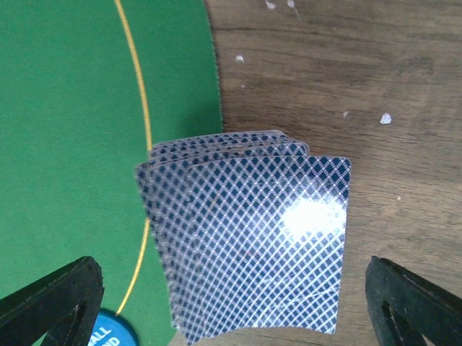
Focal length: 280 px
Relative to the claw's center line in the wrist camera, how far up or down is the blue disc? -> 3.5 inches down
From the fingertips, how far forward (along the gripper axis) is the blue disc? -> 1.6 inches
lateral offset of the blue disc from the gripper fingers? -> 2.9 inches left
